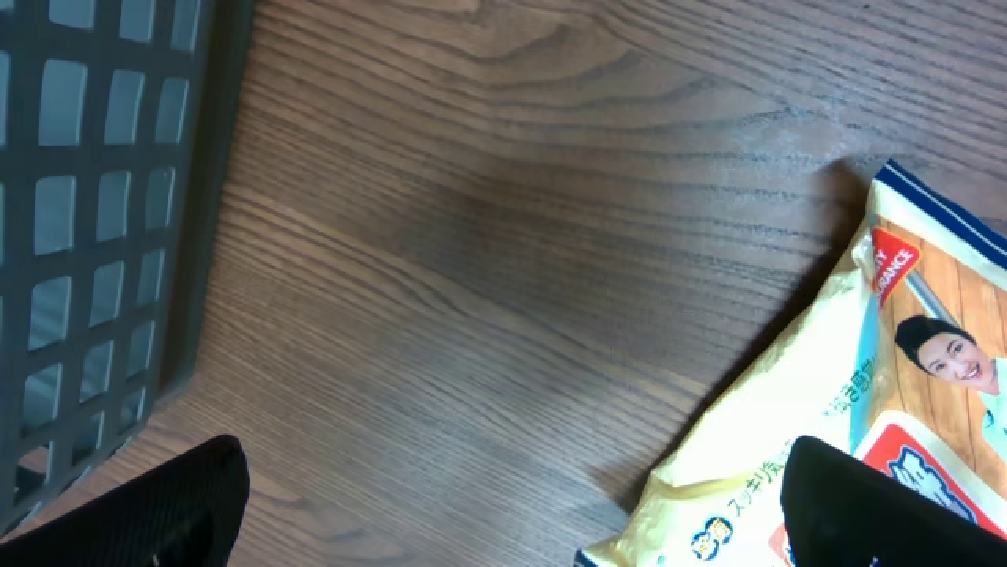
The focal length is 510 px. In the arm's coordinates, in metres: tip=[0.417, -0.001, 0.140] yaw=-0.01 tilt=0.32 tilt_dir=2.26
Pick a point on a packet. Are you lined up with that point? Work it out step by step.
Packet: at (878, 377)
Spot straight below the gripper: (570, 292)
Gap right in the image ≈ 0.118 m
Gap up in the image ≈ -0.019 m
Image right, in the arm's axes = (cos(yaw), sin(yaw)) = (cos(-0.01), sin(-0.01)) = (1.000, -0.010)
Image up, in the arm's axes = (-sin(yaw), cos(yaw)) = (0.010, 1.000)
Move = gap right × image right + gap up × image up = 0.118 × (1.000, -0.010) + (-0.019) × (0.010, 1.000) = (0.118, -0.020) m
Goal = tip + move = (0.417, -0.001) + (0.118, -0.020) = (0.535, -0.021) m
Distance to move = √(0.118² + (-0.020)²) = 0.120 m
Lined up (within 0.02 m)? 0.120 ≥ 0.02, so no
